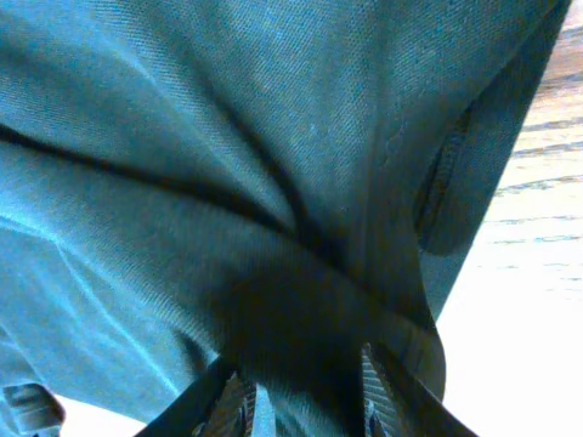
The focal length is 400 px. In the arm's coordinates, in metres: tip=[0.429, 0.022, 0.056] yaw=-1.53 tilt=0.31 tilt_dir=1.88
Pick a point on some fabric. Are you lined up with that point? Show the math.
Fabric: pixel (214, 164)
Spot straight below the gripper: (334, 290)
Error right in the picture ≈ -0.047 m
Error up in the picture ≈ 0.027 m
Picture right, in the arm's axes = (cos(yaw), sin(yaw)) = (cos(-1.53), sin(-1.53)) = (0.041, -0.999)
Picture up, in the arm's axes = (-sin(yaw), cos(yaw)) = (0.999, 0.041)
Move = error right × picture right + error up × picture up = -0.047 × (0.041, -0.999) + 0.027 × (0.999, 0.041) = (0.025, 0.048) m
New position = tip + move = (0.429, 0.022) + (0.025, 0.048) = (0.454, 0.070) m
Length of the move = √(0.025² + 0.048²) = 0.054 m
Lined up (within 0.02 m)? 0.054 ≥ 0.02, so no
